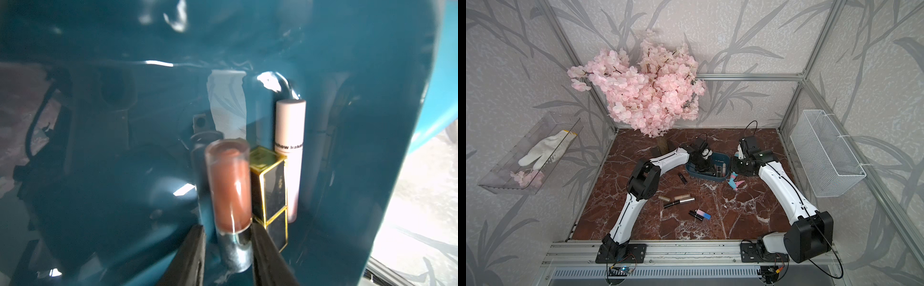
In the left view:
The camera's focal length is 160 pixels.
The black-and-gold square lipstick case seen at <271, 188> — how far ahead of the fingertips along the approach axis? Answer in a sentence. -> In the gripper's forward direction, the gap from the tips to the black-and-gold square lipstick case seen at <271, 188> measures 1.2 cm.
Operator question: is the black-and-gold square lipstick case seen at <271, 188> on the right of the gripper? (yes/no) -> yes
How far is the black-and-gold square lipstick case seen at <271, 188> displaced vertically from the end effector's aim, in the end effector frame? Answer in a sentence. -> The end-effector-frame vertical offset from the gripper line to the black-and-gold square lipstick case seen at <271, 188> comes out to 2.1 cm up.
